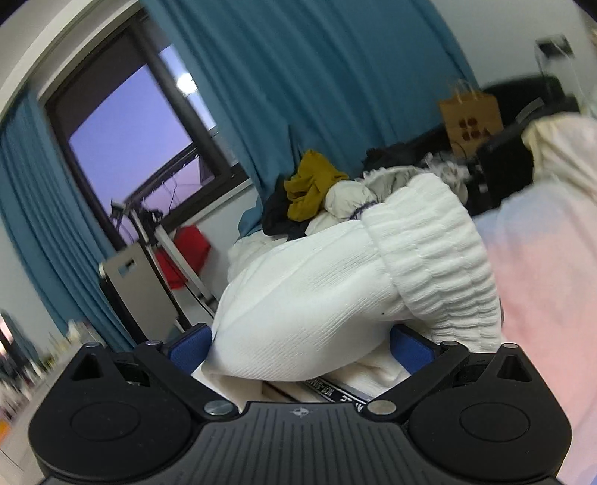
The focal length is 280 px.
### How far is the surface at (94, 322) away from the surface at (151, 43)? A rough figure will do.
1947 millimetres.

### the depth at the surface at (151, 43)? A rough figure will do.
1183 millimetres.

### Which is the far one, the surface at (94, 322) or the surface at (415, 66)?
The surface at (94, 322).

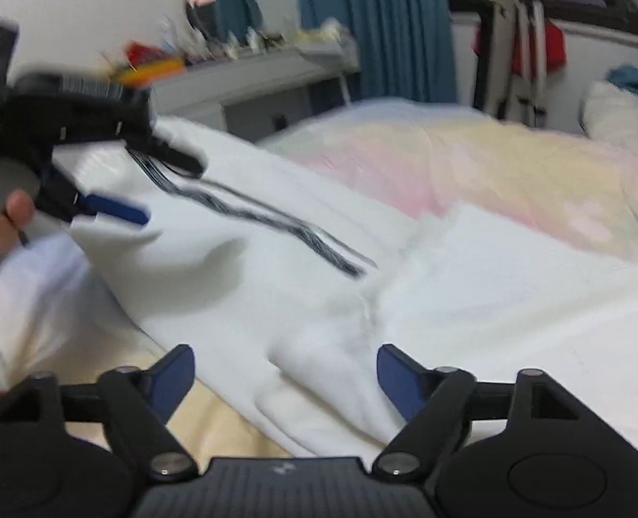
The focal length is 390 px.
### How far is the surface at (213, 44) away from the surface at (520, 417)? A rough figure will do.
1927 millimetres.

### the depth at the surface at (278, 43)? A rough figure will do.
1799 millimetres.

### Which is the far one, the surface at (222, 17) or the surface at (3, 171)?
The surface at (222, 17).

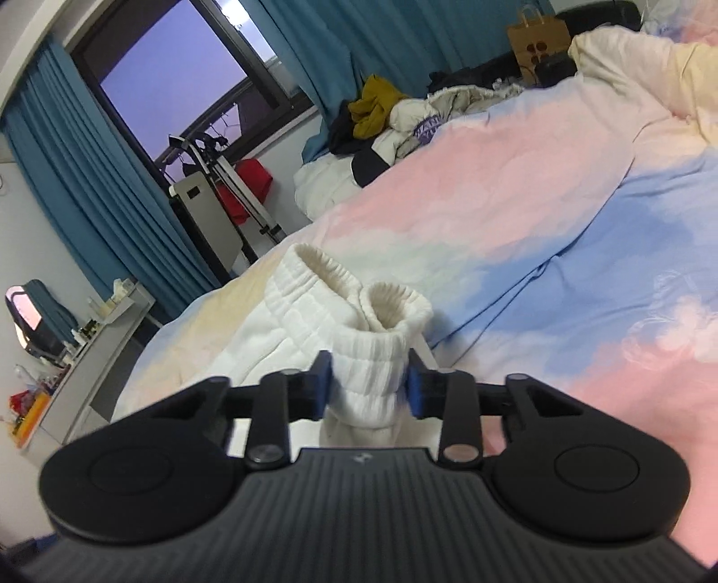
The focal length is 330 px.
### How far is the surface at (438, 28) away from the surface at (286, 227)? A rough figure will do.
1350 millimetres.

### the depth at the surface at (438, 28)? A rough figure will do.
1309 millimetres.

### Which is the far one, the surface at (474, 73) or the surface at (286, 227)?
The surface at (286, 227).

